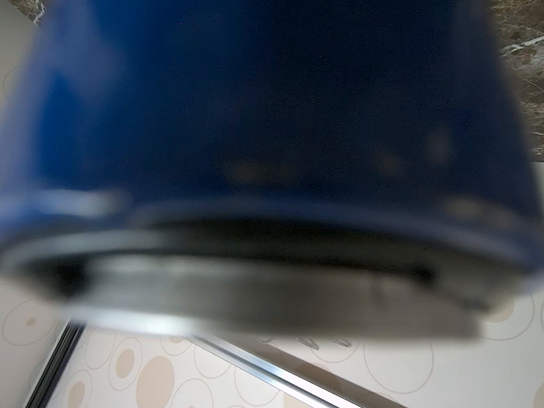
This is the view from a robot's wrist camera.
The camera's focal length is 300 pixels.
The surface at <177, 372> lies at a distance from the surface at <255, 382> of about 18.9 cm.
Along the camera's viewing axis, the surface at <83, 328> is 80.8 cm out.
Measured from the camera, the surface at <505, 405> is 36.7 cm away.
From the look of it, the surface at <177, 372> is 61.9 cm from the camera.
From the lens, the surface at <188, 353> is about 62.6 cm away.
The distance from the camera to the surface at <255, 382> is 53.3 cm.
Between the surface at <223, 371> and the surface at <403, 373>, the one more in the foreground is the surface at <403, 373>.
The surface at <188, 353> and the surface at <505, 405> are 54.8 cm apart.
